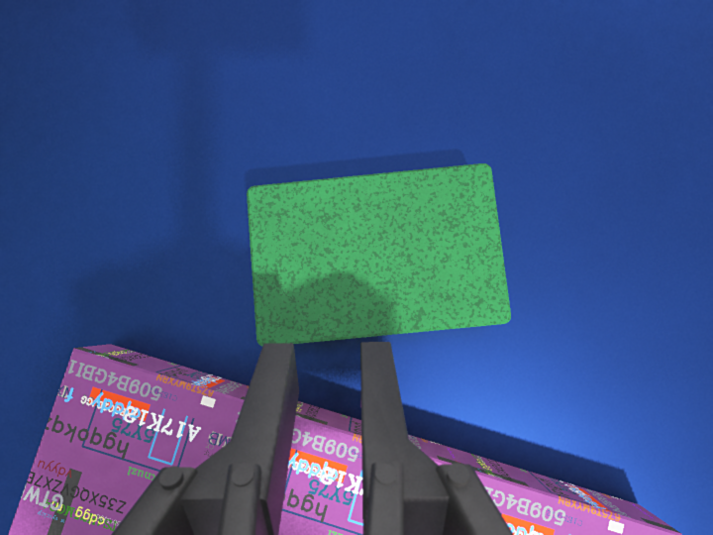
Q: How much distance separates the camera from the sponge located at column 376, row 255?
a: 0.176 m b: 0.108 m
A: a
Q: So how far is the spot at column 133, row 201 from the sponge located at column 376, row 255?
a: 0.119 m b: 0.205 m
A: a
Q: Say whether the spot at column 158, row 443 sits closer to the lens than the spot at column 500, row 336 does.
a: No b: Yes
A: b
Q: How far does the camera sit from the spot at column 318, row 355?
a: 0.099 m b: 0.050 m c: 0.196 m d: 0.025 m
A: c
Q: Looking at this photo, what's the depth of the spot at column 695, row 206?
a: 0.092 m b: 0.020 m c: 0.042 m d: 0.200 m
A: d
